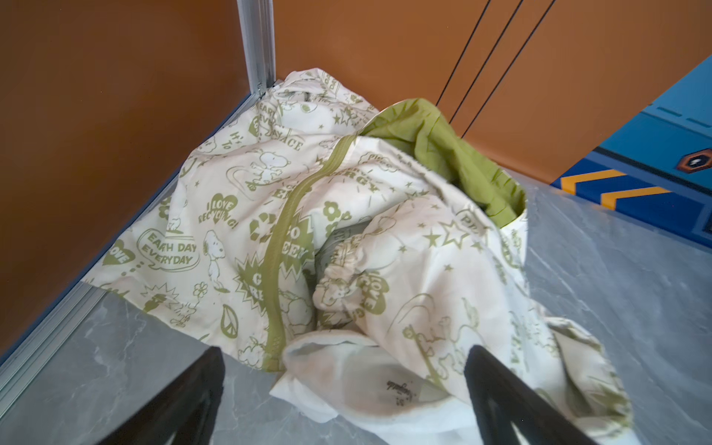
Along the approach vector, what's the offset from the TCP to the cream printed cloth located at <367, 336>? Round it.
Approx. 6 cm.
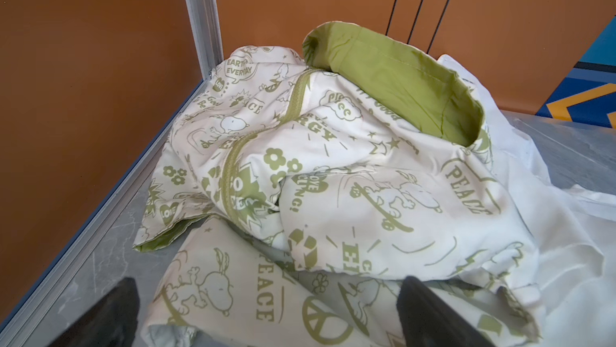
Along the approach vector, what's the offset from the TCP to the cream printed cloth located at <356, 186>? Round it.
Approx. 10 cm.
